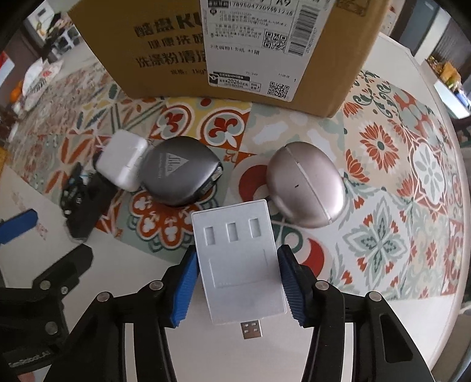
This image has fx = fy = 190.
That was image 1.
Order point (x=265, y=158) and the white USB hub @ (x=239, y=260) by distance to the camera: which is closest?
The white USB hub @ (x=239, y=260)
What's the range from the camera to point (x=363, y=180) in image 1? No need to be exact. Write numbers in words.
One hundred thirty-seven millimetres
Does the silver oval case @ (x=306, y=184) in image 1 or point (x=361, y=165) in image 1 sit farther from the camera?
Point (x=361, y=165) in image 1
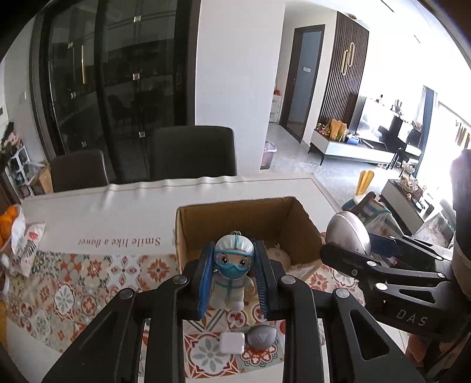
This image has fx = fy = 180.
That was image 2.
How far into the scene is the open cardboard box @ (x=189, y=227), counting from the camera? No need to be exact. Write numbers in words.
Three hundred forty-four millimetres
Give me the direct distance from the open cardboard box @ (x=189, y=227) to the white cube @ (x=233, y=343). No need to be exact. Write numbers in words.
Two hundred thirty-eight millimetres
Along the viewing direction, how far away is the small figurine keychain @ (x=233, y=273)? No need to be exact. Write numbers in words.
One hundred three millimetres
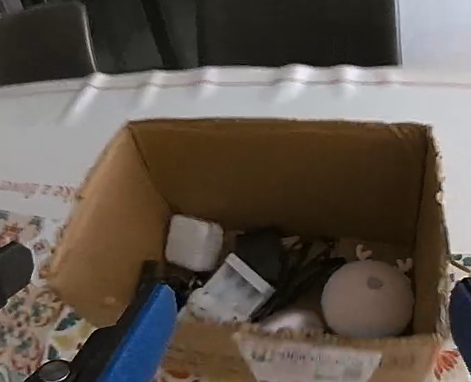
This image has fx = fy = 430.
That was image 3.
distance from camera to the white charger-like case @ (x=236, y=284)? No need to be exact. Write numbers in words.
Three hundred forty-two millimetres
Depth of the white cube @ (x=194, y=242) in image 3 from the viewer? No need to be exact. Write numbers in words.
Three hundred seventy-eight millimetres
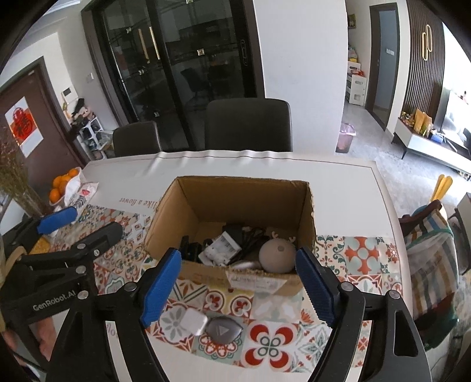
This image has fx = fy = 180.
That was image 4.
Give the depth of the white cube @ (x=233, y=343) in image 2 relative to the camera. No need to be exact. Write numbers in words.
Two hundred forty-five millimetres
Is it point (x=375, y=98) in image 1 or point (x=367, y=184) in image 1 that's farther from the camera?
Point (x=375, y=98) in image 1
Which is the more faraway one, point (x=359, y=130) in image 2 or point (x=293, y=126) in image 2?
Point (x=293, y=126) in image 2
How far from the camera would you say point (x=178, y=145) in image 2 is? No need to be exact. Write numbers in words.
Seven hundred twenty-one millimetres
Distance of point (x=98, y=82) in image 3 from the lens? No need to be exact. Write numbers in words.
Six hundred ninety-eight millimetres
